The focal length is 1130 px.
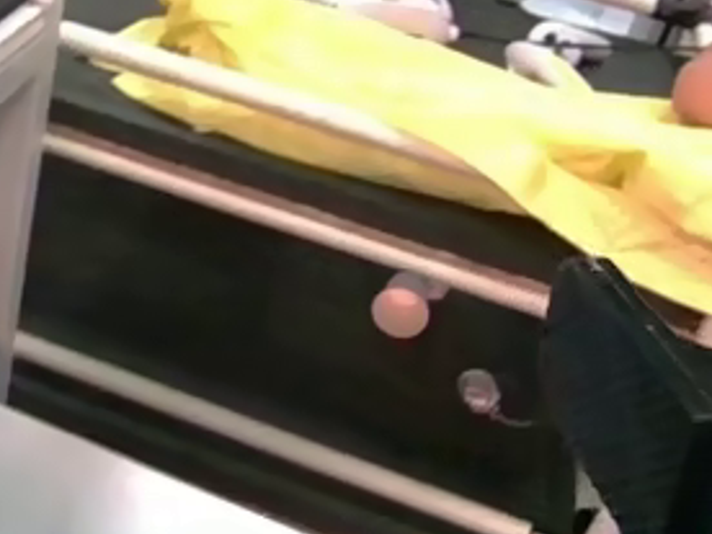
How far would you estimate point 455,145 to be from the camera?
3.532ft

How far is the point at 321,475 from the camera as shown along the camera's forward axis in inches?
52.89

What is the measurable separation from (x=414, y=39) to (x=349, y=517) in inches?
21.39

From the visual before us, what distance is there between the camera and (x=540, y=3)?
1664mm

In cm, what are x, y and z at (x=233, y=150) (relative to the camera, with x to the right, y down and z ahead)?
(-12.2, -11.4, 110.2)

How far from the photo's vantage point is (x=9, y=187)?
0.765 meters

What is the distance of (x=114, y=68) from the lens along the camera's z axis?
1182 millimetres

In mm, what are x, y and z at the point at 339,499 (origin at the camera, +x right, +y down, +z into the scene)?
(-25, 271, 1340)

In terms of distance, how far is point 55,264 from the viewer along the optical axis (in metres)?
1.451

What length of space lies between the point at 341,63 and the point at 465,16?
39.5cm

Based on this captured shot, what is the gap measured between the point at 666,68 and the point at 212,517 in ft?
3.556

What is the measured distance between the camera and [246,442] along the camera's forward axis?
1329mm

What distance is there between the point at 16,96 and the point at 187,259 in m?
0.847

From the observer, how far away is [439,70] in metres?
1.204

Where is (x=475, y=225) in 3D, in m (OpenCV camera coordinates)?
(0.108, -0.040, 1.122)

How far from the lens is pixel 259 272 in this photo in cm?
160.4
